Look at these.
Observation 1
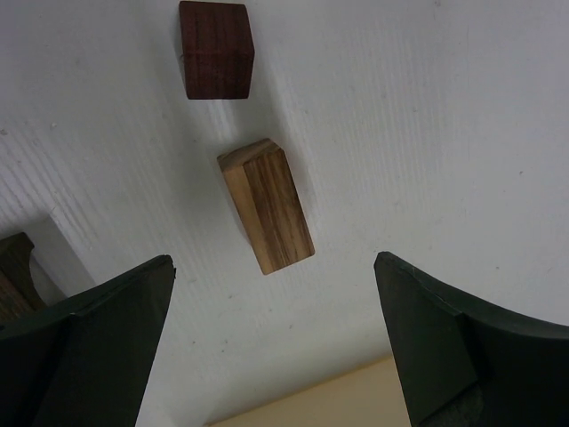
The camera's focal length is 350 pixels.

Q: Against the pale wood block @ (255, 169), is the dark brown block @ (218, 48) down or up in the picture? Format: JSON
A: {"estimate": "up"}
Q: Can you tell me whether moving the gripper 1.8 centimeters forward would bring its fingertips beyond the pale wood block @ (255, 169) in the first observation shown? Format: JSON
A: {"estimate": false}
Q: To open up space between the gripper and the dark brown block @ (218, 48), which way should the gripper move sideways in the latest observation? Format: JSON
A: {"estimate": "right"}
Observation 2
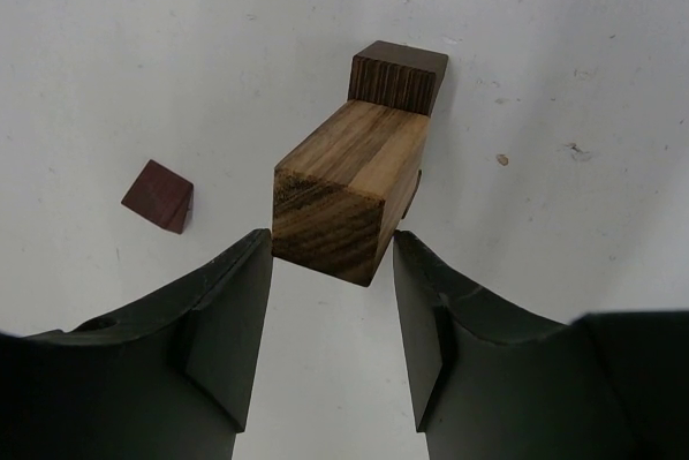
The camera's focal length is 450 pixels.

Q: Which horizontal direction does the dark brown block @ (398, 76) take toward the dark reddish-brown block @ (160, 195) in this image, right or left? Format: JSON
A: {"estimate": "left"}
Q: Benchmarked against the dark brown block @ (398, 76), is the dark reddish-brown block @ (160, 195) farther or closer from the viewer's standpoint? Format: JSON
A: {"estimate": "farther"}
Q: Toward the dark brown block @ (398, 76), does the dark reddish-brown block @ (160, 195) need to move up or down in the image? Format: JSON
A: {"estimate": "up"}
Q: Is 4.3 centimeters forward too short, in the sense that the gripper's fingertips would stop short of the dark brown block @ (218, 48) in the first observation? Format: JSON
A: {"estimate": true}
